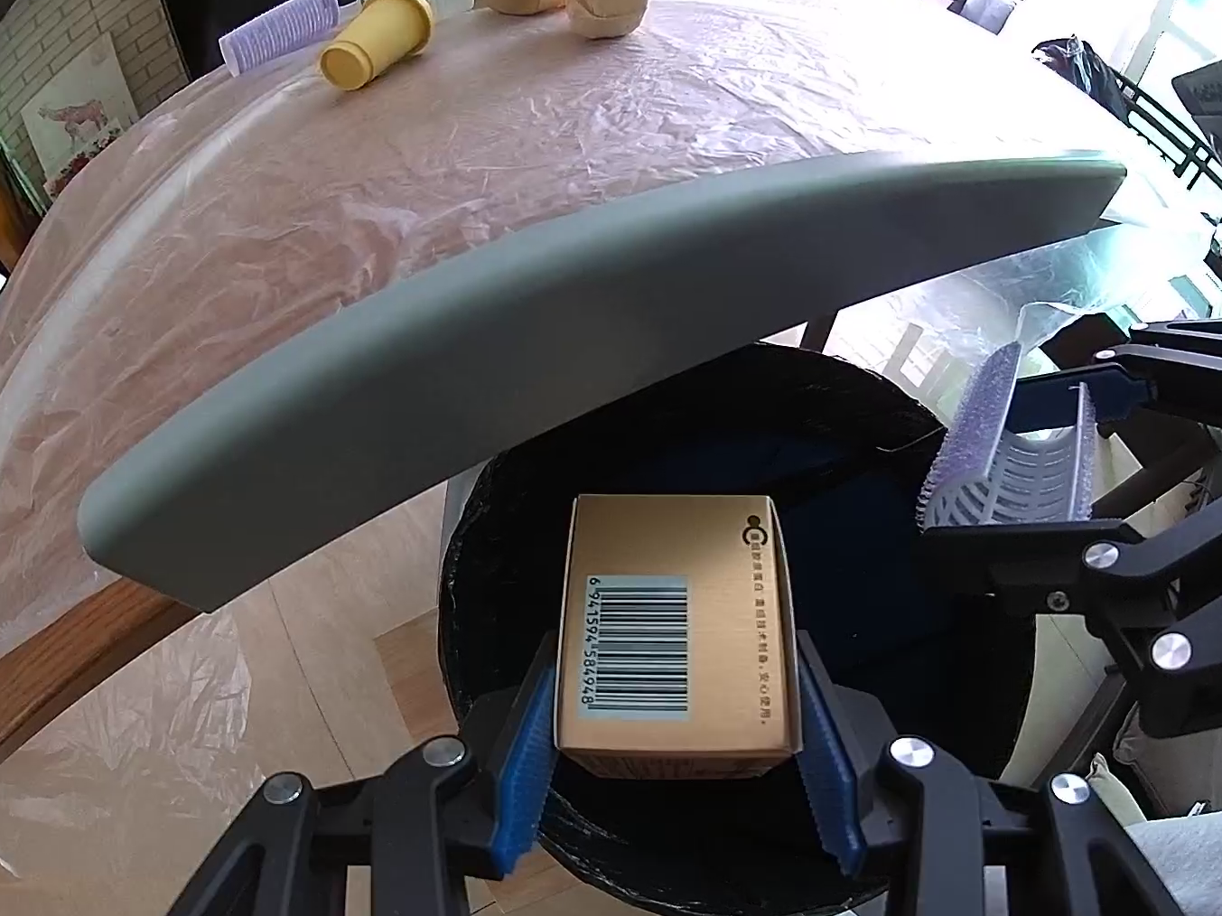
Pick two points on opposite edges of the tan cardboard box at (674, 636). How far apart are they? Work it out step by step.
True size ~ 4.5 cm
Endpoints: (560, 636), (793, 636)
Size in pixels = 793 - 560 = 233 px
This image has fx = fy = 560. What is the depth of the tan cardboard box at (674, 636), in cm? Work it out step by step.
Depth = focal length * true size / size in pixels = 560 * 4.5 / 233 = 10.8 cm
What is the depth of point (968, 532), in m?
0.107
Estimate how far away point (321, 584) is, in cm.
81.4
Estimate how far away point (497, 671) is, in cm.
18.7
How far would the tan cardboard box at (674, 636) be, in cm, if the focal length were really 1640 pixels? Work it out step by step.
Depth = focal length * true size / size in pixels = 1640 * 4.5 / 233 = 31.7 cm
